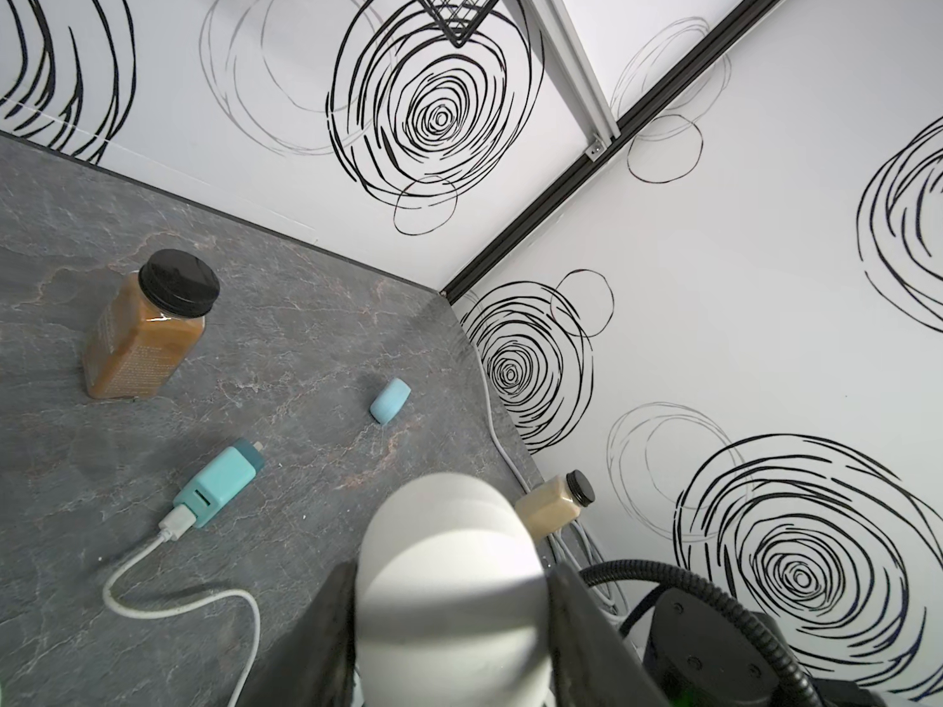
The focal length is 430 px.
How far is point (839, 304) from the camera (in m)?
0.589
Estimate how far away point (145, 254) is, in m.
0.388
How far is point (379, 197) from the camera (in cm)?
65.5
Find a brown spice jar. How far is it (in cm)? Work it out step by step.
Location: (151, 324)
Opposite edges: (103, 398), (195, 257)
Size in the image = sqrt((195 - 103)**2 + (398 - 257)**2) = 168 px
Physical size ~ 11.0 cm
Depth = focal length * physical size / size in the image = 430 * 11.0 / 168 = 28.2 cm
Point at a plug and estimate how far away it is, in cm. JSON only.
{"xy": [232, 470], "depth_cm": 28.5}
